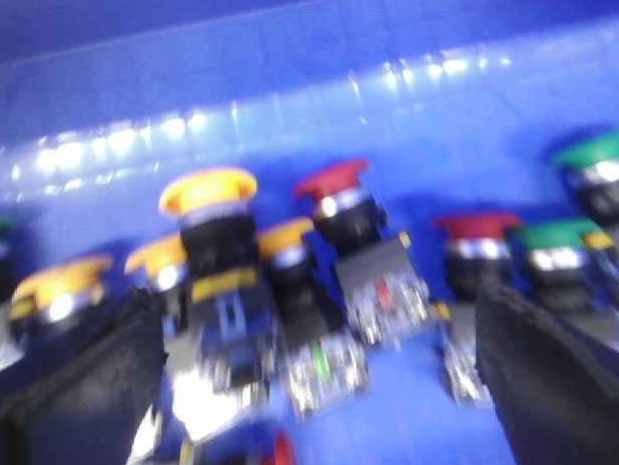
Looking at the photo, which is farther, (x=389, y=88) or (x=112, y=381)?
(x=389, y=88)

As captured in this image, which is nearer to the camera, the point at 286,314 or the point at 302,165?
the point at 286,314

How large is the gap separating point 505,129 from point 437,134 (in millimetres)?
34

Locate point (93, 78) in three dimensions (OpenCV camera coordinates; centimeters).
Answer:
(-10.8, -7.7, 24.5)

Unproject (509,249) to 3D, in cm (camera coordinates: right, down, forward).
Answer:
(8.6, 0.7, 21.1)

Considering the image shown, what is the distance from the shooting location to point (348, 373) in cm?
20.7

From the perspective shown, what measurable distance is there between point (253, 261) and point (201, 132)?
92mm

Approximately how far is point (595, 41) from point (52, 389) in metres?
0.29

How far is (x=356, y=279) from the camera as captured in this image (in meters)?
0.21

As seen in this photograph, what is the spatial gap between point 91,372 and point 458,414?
19.2cm

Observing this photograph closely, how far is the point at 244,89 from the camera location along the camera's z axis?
24.7 centimetres

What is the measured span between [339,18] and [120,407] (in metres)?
0.22

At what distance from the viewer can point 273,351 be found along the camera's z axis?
17.2cm

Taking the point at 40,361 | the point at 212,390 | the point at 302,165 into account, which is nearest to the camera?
the point at 40,361

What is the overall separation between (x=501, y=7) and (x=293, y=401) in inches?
8.73

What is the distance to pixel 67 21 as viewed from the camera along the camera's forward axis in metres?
0.23

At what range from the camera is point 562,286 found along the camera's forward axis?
0.682 feet

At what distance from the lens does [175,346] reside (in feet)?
0.67

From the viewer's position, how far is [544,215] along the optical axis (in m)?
0.24

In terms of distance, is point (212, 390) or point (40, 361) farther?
point (212, 390)

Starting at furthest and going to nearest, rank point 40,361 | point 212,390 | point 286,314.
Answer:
point 286,314 → point 212,390 → point 40,361

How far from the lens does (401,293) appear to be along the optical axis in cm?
20.9

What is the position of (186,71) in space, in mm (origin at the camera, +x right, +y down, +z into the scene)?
(-62, -81, 247)
